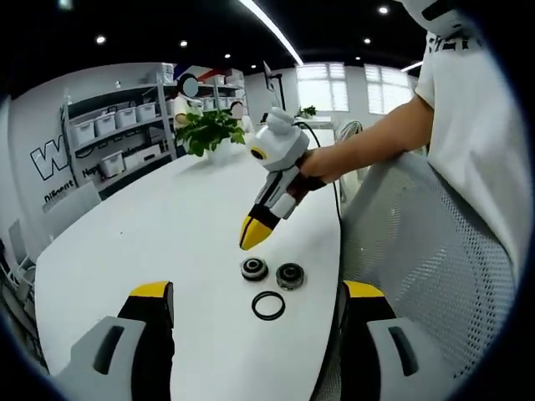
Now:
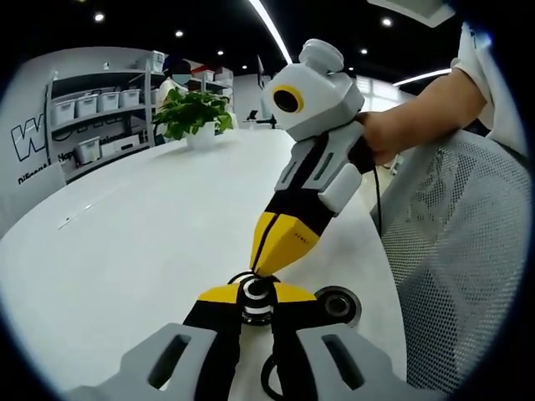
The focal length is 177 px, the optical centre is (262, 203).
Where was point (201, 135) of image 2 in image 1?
[219, 150]
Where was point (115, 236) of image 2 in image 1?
[168, 241]
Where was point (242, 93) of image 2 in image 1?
[254, 93]
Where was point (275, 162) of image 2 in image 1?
hidden
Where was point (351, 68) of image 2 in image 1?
[358, 58]
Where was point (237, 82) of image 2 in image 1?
[248, 82]
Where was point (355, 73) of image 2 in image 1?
[363, 62]
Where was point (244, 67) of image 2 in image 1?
[253, 66]
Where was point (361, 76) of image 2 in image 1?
[369, 64]
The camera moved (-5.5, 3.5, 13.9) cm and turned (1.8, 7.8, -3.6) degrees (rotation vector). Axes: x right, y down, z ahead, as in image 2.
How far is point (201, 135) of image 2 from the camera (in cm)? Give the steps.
Match in image 1: (219, 150)
Lens distortion: too large to triangulate
Depth by eye ≈ 72.2 cm
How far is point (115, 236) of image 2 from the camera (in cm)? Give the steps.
Match in image 1: (168, 241)
Lens distortion: too large to triangulate
Depth by eye ≈ 19.1 cm
